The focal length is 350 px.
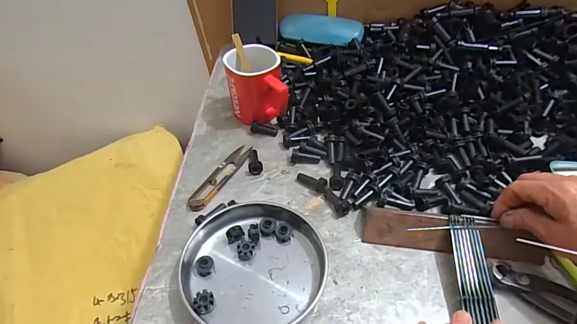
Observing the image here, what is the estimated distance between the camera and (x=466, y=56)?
0.57 m

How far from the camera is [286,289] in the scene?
0.35m

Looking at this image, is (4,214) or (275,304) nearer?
(275,304)

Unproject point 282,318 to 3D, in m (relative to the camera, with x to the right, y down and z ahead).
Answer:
(-0.006, 0.146, 0.332)

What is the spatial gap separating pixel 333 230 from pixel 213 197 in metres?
0.15

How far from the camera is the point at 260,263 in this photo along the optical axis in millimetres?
375

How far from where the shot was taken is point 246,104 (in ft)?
1.67

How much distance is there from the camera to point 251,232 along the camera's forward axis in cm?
38.0

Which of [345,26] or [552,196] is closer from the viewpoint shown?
[552,196]

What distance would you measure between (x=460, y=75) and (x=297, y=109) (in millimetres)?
249

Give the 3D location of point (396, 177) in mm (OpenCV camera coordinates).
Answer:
(133, 19, 438)

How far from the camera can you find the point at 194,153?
0.49m

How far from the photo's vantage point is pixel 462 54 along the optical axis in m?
0.58

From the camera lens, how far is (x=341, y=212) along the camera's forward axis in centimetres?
40.6

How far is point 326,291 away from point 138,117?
84.9 centimetres

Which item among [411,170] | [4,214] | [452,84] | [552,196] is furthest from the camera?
[4,214]

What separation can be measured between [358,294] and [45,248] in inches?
27.43

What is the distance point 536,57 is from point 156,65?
2.782ft

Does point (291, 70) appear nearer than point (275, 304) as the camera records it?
No

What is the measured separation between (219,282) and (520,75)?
1.677ft

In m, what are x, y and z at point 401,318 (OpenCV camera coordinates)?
(0.105, 0.146, 0.330)

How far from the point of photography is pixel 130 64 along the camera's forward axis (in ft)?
3.02

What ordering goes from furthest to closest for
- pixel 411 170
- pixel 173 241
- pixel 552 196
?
pixel 411 170 → pixel 173 241 → pixel 552 196
